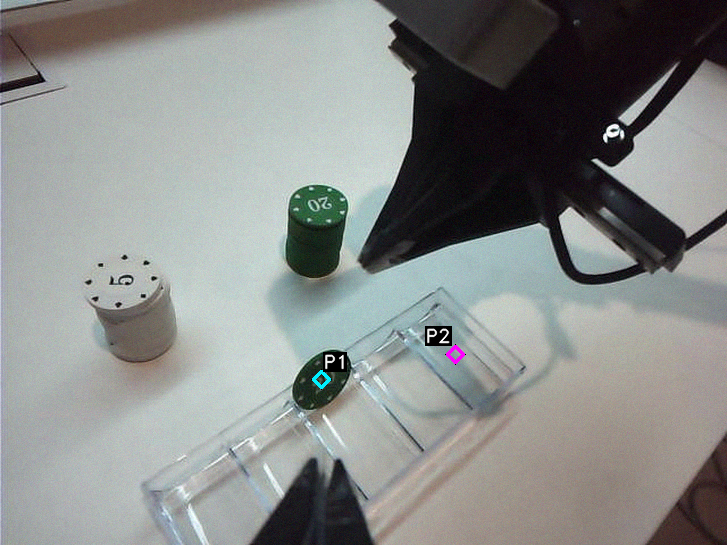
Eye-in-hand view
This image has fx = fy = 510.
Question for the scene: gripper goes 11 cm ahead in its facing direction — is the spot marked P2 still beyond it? yes
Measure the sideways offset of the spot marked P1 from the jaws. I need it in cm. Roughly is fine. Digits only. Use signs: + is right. -2
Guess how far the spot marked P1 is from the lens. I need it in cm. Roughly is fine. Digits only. 28
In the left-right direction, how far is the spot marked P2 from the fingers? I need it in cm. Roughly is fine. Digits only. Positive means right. 6
